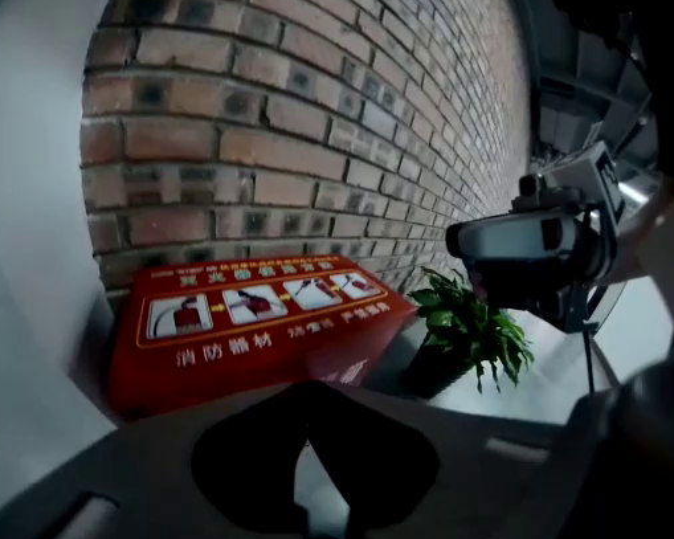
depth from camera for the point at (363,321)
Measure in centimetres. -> about 23.7 cm
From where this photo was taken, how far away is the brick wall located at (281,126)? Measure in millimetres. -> about 268 mm
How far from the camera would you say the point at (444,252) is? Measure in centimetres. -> about 111.1 cm
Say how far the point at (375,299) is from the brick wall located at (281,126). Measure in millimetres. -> about 299 mm
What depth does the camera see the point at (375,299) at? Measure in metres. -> about 0.290 m
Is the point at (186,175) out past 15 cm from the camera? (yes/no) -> yes
